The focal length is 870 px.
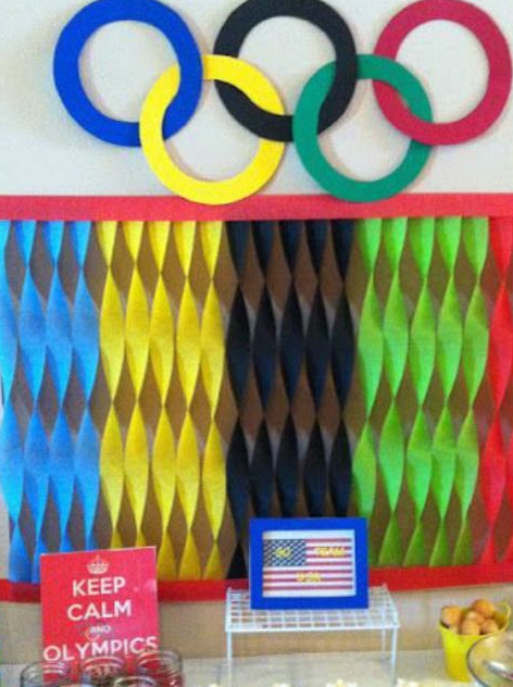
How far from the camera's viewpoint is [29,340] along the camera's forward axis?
1.36m

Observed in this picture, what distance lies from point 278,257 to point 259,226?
56mm

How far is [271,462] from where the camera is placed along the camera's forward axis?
1.39 meters

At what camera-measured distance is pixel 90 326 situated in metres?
1.36

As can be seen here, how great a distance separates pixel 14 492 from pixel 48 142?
21.5 inches

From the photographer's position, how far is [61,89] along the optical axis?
131 centimetres

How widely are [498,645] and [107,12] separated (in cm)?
112

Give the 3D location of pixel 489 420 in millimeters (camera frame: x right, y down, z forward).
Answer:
(385, 127, 1415)

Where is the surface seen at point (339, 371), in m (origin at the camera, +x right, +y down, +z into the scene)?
(0.13, 0.04, 1.37)

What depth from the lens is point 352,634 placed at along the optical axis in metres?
1.45

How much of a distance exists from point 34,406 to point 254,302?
1.25 ft

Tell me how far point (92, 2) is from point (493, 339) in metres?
0.80

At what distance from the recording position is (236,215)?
1.35 metres

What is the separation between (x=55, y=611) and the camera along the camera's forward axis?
135 centimetres

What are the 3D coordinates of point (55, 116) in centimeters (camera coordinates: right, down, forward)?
(-30, -34, 134)

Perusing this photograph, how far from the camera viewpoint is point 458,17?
4.39 feet

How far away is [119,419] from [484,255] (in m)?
0.64

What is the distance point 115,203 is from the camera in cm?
134
